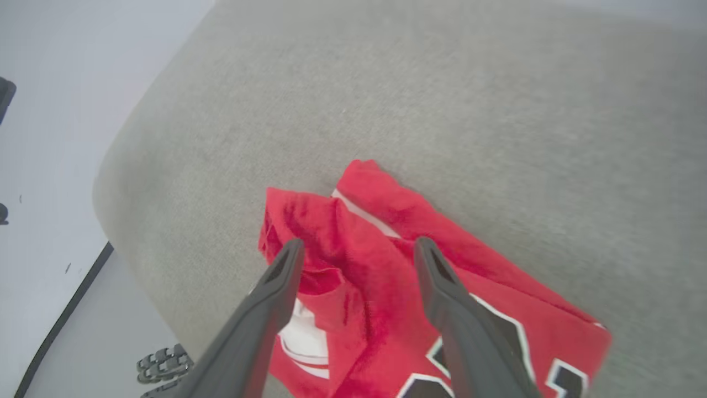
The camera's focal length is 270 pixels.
Q1. Need depth of the point at (391, 163) from the camera. I need it in millimetres. Just the number.
A1. 232

Q2. Okay, the point at (215, 294) versus the point at (130, 164): which one's closer to the camera?
A2. point at (215, 294)

Q3. Next, the distance between the point at (391, 163) and the point at (215, 294). I need it in millimetres. Just the number.
A3. 218

Q4. Camera-wise, the point at (606, 357) or the point at (144, 129), which is closer?
A4. point at (606, 357)

Q5. Is the point at (401, 306) set back farther from the camera than the point at (646, 51)? Return a boolean.
A5. false

Q6. What's the as-the-crow-flies distance from the point at (646, 51) to the point at (401, 306)? I need it in millimetres. Just the number.
A6. 278

